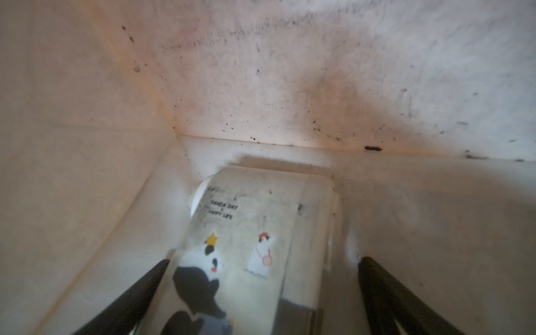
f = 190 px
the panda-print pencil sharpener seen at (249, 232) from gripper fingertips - 2.6 centimeters
